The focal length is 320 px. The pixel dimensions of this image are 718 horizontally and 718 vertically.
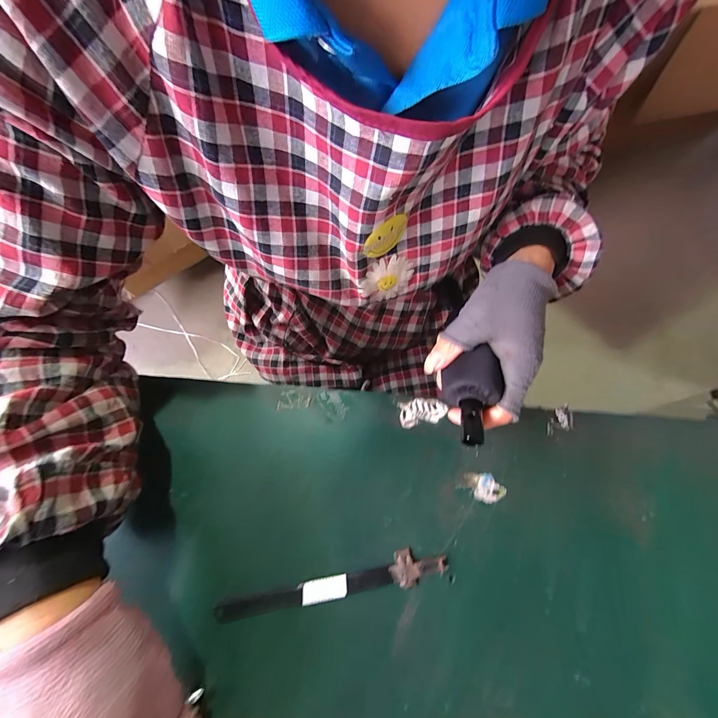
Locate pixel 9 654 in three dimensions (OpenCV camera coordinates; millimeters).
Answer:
(-170, 143, 155)

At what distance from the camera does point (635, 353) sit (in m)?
1.134

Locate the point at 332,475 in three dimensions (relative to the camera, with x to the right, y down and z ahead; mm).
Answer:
(-22, 98, 269)

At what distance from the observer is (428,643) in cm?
23.4

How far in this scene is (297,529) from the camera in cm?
25.5

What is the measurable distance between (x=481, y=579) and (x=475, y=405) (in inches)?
5.37

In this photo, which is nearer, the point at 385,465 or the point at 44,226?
the point at 44,226

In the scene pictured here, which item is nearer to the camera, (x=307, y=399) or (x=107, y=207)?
(x=107, y=207)

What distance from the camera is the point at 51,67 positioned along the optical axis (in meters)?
0.137

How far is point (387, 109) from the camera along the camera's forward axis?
17.2cm

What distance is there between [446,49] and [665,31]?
0.150 metres

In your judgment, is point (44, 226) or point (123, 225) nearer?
point (44, 226)

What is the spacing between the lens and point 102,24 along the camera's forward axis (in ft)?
0.448

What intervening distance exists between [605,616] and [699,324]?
1360 millimetres

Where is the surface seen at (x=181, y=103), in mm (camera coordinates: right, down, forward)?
(-87, -125, 157)

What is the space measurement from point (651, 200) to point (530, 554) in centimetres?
193.6

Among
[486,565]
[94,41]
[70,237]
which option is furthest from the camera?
[486,565]

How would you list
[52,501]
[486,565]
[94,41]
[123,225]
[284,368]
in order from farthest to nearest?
[284,368], [486,565], [123,225], [52,501], [94,41]

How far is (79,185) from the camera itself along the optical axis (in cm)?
18.7

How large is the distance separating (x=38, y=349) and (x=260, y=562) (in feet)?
0.711

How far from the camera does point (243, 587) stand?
243 millimetres

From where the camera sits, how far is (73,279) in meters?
0.204

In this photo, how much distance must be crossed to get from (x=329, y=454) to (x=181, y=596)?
149mm
